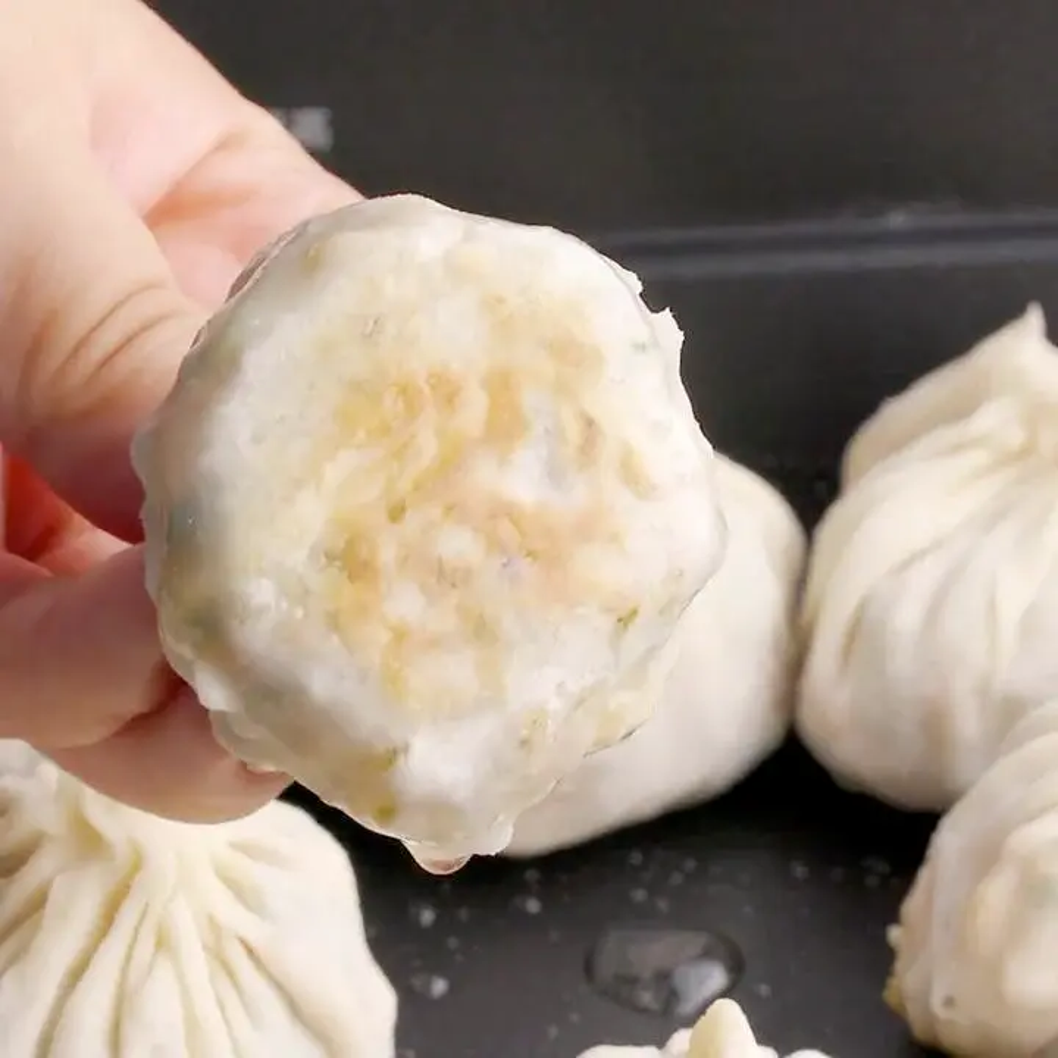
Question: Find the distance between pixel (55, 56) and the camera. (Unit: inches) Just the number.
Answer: 12.8

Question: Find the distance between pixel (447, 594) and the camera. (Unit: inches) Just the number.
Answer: 9.6

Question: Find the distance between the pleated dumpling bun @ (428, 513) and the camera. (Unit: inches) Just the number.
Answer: 9.7

